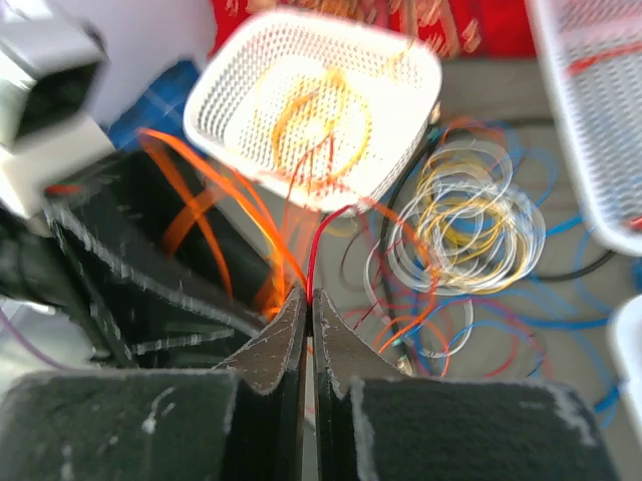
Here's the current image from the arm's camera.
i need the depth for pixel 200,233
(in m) 0.211
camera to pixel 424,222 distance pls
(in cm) 47.7
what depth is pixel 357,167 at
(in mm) 544
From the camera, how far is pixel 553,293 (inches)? 16.3
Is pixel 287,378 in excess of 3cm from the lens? Yes
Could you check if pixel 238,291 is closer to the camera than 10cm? No
